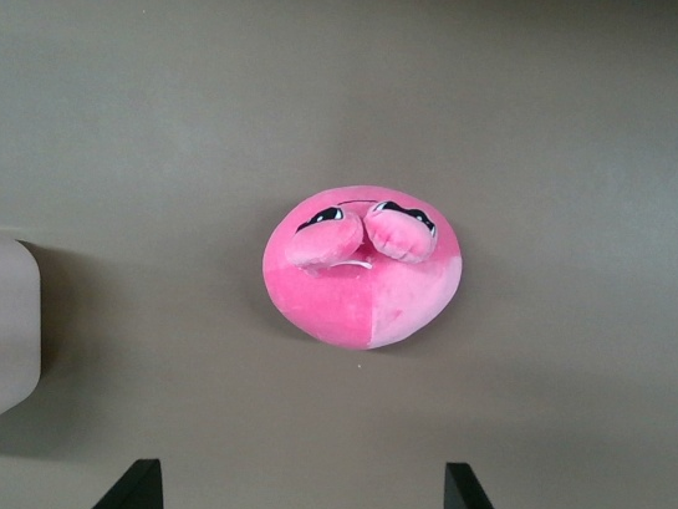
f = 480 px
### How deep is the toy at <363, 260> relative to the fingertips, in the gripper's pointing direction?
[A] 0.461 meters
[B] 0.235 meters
B

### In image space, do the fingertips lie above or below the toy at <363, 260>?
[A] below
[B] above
A

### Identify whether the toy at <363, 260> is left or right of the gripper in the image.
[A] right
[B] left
A

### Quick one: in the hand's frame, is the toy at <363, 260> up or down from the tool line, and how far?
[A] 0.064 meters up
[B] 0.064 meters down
A

